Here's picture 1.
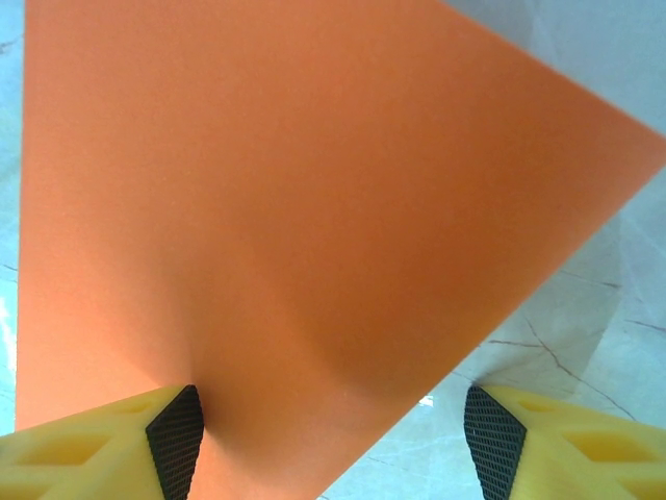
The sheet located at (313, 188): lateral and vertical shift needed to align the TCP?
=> Left: 4 mm / up: 52 mm.
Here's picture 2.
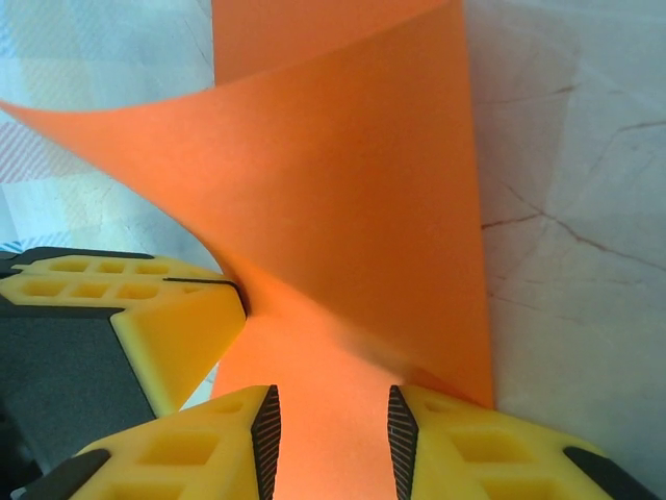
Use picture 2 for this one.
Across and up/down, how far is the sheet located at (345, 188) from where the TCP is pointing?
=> Right: 2 mm / up: 48 mm.
